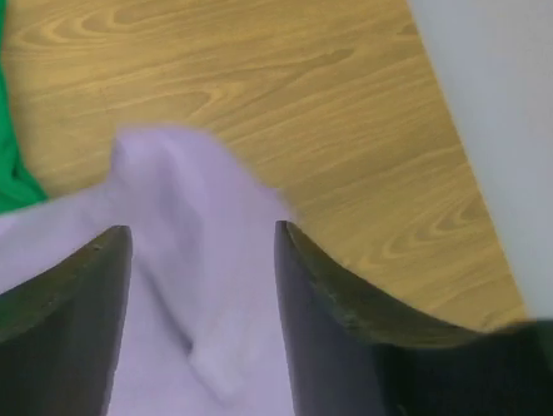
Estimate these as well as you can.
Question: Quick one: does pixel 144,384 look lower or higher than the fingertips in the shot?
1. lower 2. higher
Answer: 1. lower

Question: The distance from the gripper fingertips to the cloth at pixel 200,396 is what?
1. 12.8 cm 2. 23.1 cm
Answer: 2. 23.1 cm

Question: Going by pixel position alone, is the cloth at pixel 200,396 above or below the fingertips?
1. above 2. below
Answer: 2. below

